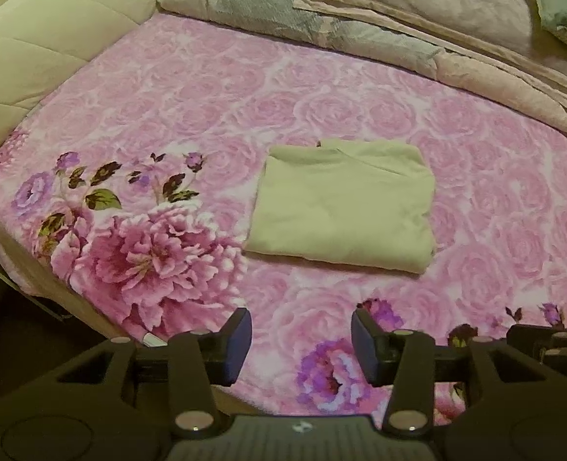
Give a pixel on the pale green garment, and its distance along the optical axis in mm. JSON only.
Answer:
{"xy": [343, 204], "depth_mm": 482}

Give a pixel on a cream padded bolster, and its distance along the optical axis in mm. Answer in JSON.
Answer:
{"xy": [31, 53], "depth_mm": 679}

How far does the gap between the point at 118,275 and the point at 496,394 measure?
0.508m

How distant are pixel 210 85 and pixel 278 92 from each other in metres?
0.153

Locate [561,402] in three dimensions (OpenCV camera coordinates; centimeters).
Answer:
(5.6, 3.5, 5.2)

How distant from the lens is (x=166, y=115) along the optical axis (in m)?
0.684

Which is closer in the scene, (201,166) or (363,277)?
(363,277)

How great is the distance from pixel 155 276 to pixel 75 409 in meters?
0.448

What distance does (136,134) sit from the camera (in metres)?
0.656

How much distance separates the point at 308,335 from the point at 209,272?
157 millimetres

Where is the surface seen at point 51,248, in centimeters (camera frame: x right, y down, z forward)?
(-38.0, 3.0, 51.2)

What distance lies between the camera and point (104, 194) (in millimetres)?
573

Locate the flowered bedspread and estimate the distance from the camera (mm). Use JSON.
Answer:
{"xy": [529, 229], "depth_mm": 505}

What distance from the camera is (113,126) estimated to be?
67.7 centimetres

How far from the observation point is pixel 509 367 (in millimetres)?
74

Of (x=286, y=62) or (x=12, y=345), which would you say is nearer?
(x=286, y=62)

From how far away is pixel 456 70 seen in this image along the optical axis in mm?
679

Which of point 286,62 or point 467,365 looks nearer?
point 467,365

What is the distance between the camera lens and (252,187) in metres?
0.566

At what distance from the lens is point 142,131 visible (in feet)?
2.167
